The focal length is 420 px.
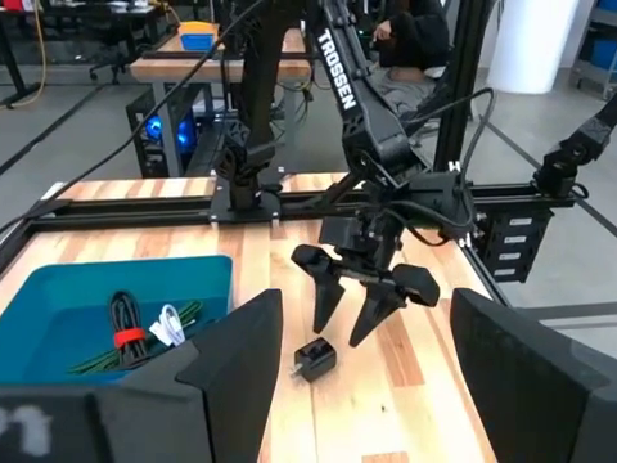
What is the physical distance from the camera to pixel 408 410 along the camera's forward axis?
1.461 feet

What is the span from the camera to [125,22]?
4193 mm

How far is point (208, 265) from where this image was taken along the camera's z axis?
57.3 cm

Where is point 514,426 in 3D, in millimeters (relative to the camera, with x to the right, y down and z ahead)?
(39, 36, 75)

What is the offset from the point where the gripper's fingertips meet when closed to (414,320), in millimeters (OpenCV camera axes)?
(128, 101, 449)

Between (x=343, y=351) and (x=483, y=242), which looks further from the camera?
(x=483, y=242)

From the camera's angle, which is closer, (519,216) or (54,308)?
(54,308)

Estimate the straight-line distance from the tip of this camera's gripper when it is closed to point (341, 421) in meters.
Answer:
0.38

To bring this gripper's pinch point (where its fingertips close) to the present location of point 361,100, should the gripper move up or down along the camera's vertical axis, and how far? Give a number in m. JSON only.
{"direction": "up", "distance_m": 0.175}

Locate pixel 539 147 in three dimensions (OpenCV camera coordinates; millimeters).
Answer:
(1923, -703, 3350)

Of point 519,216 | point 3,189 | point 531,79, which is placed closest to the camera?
point 519,216

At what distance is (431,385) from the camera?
18.56 inches

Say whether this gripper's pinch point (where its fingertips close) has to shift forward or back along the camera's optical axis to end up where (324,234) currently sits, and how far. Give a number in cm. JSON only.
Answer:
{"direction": "forward", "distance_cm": 37.1}

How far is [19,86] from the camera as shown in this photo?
413.3cm

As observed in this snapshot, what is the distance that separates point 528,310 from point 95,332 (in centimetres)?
181.2

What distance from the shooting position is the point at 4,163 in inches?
114.47

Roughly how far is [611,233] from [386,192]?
251.5 centimetres

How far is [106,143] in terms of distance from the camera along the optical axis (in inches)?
127.68

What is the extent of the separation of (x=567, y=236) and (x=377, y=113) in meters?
2.33

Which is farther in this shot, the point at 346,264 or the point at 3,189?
the point at 3,189

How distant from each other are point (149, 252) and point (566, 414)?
2.285ft

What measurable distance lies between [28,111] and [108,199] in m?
3.78

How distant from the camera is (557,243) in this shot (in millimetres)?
2267

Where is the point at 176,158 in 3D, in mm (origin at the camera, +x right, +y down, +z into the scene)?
(-678, -376, 2199)

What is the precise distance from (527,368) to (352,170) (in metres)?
0.46

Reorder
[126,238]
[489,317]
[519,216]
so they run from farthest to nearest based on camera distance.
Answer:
1. [519,216]
2. [126,238]
3. [489,317]

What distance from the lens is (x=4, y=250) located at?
66.6cm
